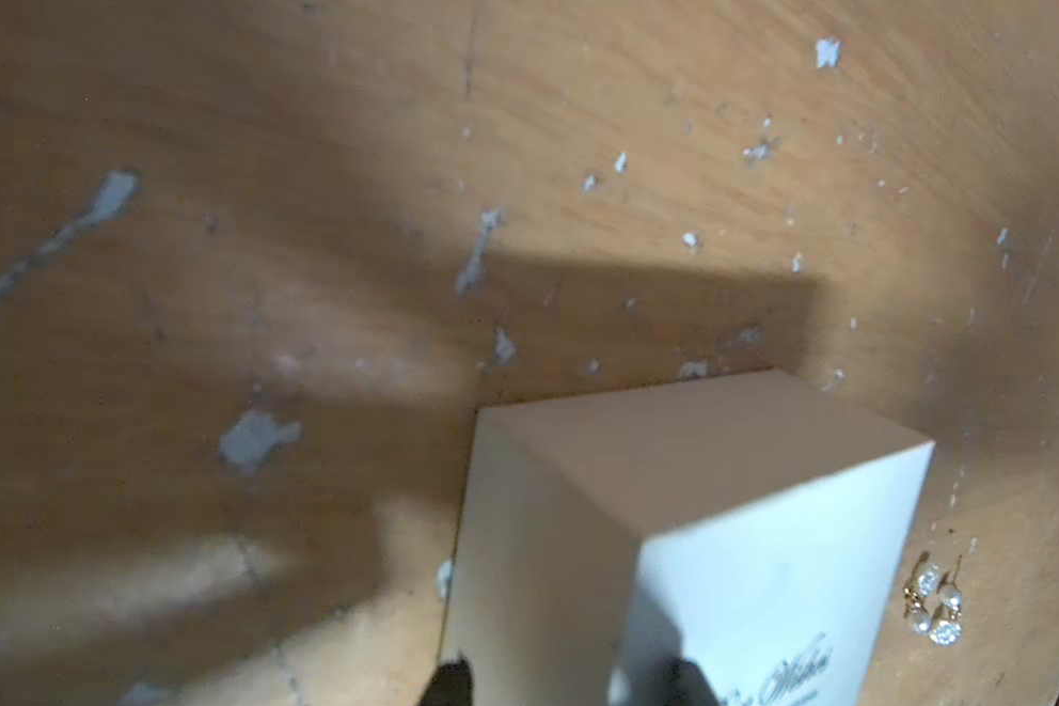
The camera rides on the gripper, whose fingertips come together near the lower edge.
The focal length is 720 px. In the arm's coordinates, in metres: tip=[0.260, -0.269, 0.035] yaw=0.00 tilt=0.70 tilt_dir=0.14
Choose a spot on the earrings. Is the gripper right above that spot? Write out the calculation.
Earrings: at (938, 610)
Where the gripper would land: (542, 689)
Gap right in the image ≈ 0.220 m
Gap up in the image ≈ -0.139 m (as if seen from straight overhead; perspective puts the point's pixel above the landing spot)
Image right, in the arm's axes = (cos(yaw), sin(yaw)) = (cos(0.00), sin(0.00)) = (1.000, 0.000)
Image up, in the arm's axes = (-sin(yaw), cos(yaw)) = (0.000, 1.000)
Move = gap right × image right + gap up × image up = 0.220 × (1.000, 0.000) + (-0.139) × (0.000, 1.000) = (0.220, -0.139) m
Goal = tip + move = (0.260, -0.269) + (0.220, -0.139) = (0.480, -0.408) m
Length of the move = √(0.220² + (-0.139)²) = 0.260 m
Lined up (within 0.02 m)? 0.260 ≥ 0.02, so no
